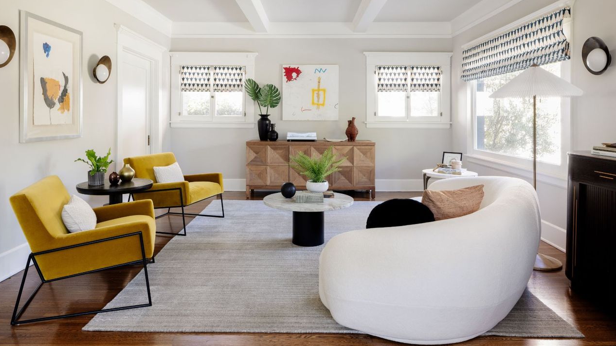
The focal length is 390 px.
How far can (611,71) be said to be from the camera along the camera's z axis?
10.1 ft

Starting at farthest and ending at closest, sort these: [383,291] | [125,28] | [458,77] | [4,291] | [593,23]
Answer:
[458,77] → [125,28] → [593,23] → [4,291] → [383,291]

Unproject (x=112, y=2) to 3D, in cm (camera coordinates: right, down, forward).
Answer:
(-223, -196, 451)

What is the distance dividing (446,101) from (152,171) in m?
4.62

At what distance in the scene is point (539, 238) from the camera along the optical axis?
2.28m

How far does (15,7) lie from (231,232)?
2.58 metres

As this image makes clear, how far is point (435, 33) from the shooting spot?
633 cm

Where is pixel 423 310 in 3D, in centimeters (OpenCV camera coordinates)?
(53, 64, 183)

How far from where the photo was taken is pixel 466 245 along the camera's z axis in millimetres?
1802

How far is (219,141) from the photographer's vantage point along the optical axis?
6.54 meters

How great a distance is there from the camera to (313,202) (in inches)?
137

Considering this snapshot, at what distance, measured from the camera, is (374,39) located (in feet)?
21.0

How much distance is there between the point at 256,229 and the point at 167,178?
1129 mm

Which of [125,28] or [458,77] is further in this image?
[458,77]

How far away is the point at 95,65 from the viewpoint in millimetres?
4203

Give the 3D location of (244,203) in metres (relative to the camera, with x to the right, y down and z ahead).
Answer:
(-0.88, 0.43, 5.52)

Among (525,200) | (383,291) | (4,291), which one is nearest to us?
(383,291)

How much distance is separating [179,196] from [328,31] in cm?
379

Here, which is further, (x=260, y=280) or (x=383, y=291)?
(x=260, y=280)

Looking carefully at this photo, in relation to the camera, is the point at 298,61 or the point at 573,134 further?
the point at 298,61

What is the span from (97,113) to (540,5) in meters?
4.78

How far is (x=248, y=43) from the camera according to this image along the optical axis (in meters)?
6.41

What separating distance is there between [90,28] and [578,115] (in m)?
4.77
